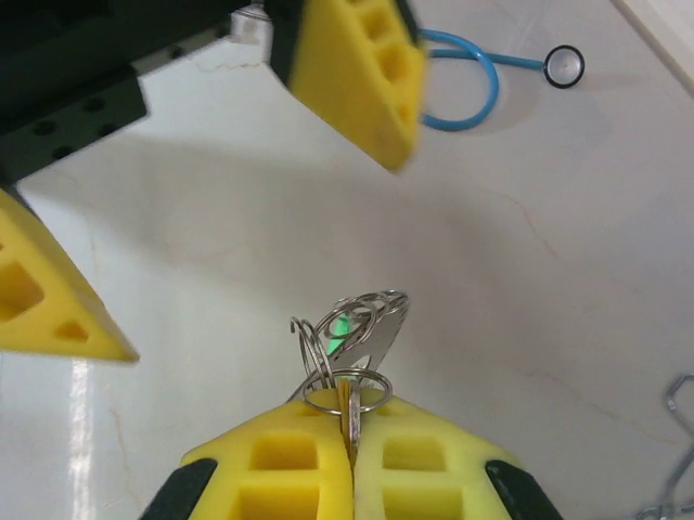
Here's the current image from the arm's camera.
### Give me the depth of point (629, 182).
roughly 42.3 centimetres

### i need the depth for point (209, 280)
roughly 31.4 centimetres

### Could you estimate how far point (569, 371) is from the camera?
roughly 31.9 centimetres

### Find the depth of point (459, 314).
roughly 32.9 centimetres

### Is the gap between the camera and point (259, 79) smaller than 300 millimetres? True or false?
false

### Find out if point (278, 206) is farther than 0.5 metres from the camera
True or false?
false

